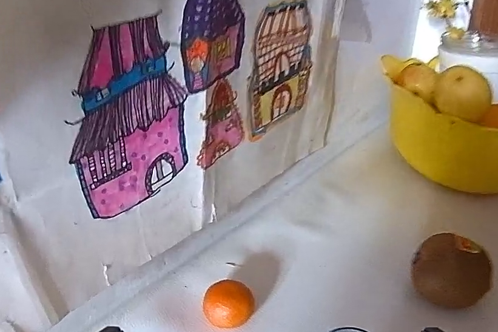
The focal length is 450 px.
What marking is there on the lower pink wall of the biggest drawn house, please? Small darker pink spots
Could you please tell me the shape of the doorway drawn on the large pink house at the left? Arched, rounded at the top
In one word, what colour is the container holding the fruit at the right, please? Yellow
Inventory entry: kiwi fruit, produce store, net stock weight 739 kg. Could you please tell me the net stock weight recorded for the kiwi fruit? The recorded net stock weight is 739 kg.
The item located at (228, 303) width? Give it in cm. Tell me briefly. Something like 3.5 cm.
